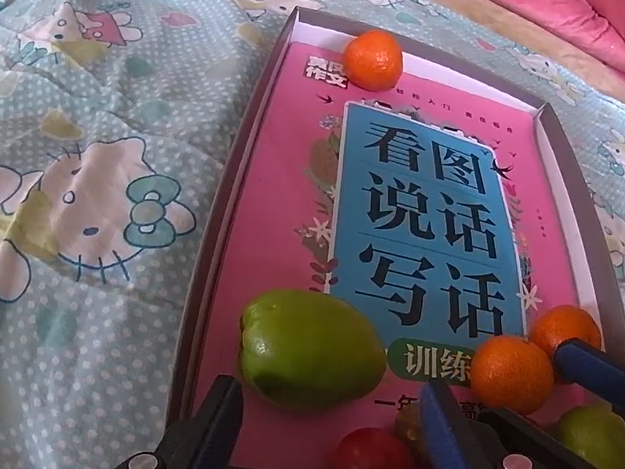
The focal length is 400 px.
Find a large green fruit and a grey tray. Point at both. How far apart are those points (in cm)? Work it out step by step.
Large green fruit: pixel (311, 351), depth: about 12.7 cm
Grey tray: pixel (582, 191), depth: about 24.4 cm
Offset across the image: about 20.4 cm
Depth offset = 24.4 - 12.7 = 11.7 cm
Straight-line distance = sqrt(offset across the image^2 + depth offset^2) = sqrt(20.4^2 + 11.7^2) = 23.5 cm
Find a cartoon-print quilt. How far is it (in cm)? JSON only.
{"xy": [17, 161], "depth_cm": 15.9}
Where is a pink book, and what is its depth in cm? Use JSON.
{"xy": [278, 226], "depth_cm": 18.7}
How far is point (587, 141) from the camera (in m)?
0.36
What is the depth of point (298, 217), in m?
0.19
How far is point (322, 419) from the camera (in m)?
0.15
